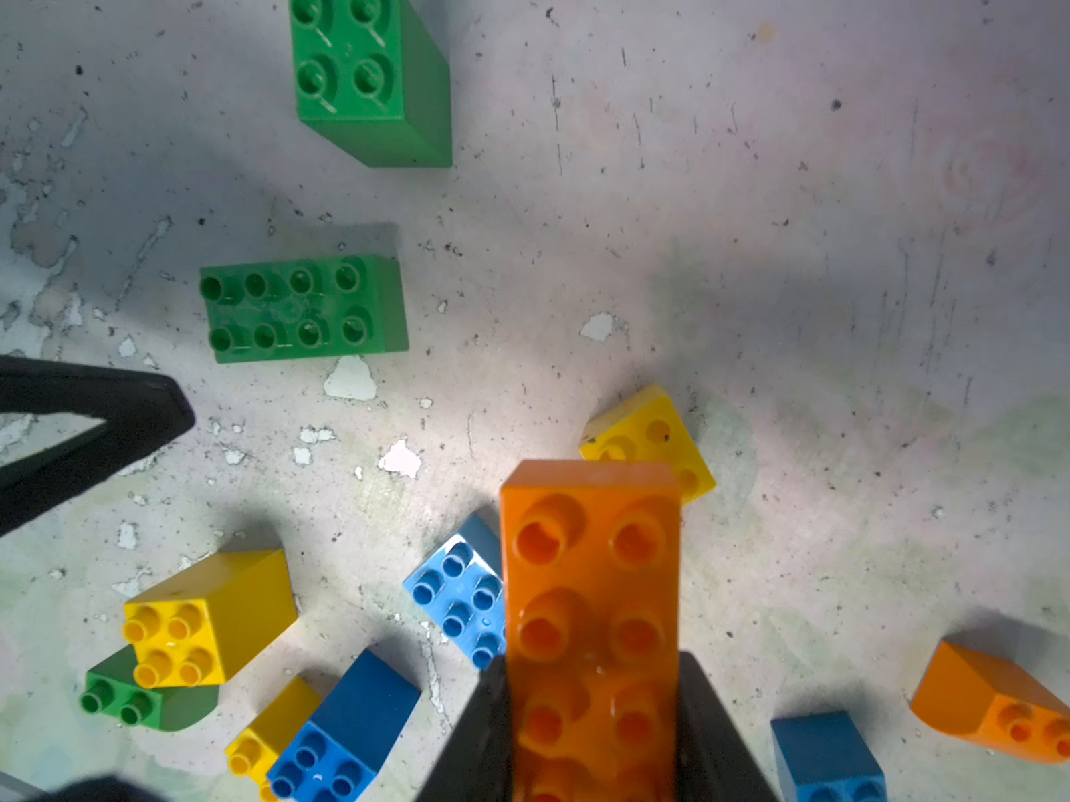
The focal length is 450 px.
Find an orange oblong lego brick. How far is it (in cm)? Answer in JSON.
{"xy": [586, 516], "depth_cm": 7.6}
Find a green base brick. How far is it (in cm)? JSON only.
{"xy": [305, 307], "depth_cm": 16.0}
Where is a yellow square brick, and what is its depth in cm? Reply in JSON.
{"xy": [203, 619], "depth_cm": 15.9}
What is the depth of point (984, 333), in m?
0.17
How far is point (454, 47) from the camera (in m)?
0.16
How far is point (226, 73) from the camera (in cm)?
16.9
